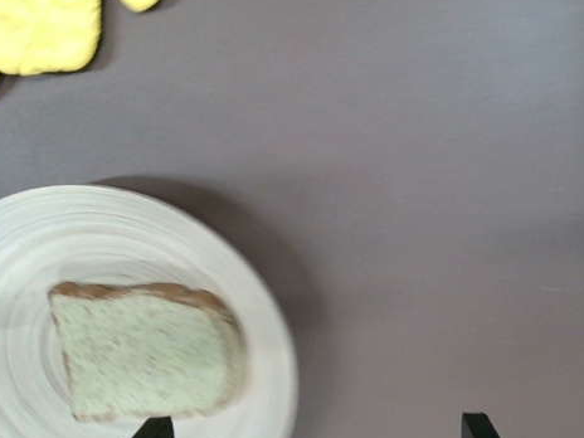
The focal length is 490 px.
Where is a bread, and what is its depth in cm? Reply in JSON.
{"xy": [152, 350], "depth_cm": 37.9}
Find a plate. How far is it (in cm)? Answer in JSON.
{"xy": [13, 432], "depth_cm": 40.4}
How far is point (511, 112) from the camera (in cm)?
35.6
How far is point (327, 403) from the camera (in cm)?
42.0
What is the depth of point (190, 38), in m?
0.35
